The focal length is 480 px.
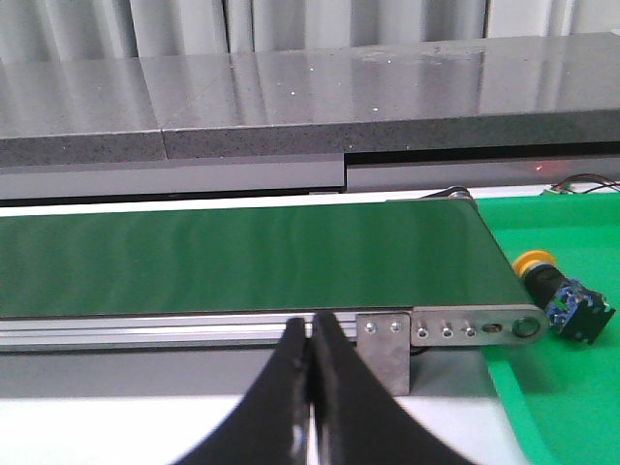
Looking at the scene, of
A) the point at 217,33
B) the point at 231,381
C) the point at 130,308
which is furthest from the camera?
the point at 217,33

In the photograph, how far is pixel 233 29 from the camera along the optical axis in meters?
1.118

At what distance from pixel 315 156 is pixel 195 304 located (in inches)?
13.01

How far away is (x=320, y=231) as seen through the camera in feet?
1.274

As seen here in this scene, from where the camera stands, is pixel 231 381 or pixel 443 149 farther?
pixel 443 149

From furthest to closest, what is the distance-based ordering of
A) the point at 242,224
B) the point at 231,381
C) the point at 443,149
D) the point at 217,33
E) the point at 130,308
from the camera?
the point at 217,33 > the point at 443,149 > the point at 242,224 > the point at 231,381 > the point at 130,308

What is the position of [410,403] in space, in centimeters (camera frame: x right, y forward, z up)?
(6.8, 31.7, -12.0)

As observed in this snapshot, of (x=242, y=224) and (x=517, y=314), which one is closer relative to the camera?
(x=517, y=314)

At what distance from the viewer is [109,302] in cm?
31.8

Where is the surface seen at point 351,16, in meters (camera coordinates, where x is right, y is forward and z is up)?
(0.100, 1.087, 0.463)

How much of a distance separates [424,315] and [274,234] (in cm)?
14.5

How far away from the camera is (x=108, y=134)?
0.584m

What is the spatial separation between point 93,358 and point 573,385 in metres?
0.345

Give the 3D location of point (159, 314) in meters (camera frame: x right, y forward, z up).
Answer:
(-0.094, 0.307, -0.060)

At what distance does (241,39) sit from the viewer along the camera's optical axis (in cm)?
112.4

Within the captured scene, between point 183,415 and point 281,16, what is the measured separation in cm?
100.5

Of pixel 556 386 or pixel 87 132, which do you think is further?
pixel 87 132

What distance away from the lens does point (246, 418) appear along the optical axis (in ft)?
0.237

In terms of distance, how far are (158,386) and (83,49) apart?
3.526 feet

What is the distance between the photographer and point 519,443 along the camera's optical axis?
252 millimetres

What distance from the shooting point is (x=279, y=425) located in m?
0.070

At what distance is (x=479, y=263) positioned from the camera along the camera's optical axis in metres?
0.332

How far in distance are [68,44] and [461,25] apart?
3.059 ft
